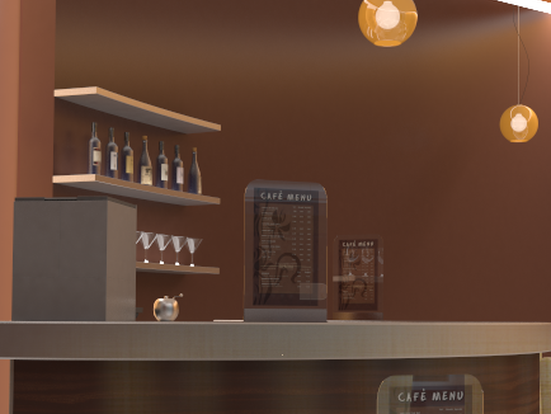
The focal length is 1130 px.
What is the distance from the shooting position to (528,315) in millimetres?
9494

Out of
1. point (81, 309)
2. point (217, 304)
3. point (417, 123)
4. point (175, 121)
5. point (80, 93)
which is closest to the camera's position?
point (81, 309)

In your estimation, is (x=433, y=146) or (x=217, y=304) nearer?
(x=217, y=304)

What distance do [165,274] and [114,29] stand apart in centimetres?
146

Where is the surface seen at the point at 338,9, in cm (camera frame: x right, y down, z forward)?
(46, -145, 834)

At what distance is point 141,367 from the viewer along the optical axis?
2.99 metres

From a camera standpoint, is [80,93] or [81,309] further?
[80,93]

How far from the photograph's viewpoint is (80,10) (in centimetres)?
615

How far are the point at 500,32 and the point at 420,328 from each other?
22.2 ft

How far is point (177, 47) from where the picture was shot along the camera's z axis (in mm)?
6970

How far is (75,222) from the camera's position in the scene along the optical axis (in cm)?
310

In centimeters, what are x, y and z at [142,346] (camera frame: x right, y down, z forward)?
(-35, 36, 294)

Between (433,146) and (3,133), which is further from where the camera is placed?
(433,146)

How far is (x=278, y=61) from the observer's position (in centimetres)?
782

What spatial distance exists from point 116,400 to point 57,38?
334cm

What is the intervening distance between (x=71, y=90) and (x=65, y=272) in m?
2.90

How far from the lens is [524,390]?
3710 mm

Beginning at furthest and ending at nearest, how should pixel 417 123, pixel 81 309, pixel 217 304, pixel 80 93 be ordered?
pixel 417 123
pixel 217 304
pixel 80 93
pixel 81 309

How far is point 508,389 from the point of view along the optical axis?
3574 mm

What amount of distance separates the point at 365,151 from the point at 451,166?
0.98m

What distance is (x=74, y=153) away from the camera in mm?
6038

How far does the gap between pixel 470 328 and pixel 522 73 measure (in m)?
6.69

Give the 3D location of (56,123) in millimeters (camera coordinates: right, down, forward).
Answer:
(-1126, -425, 5898)
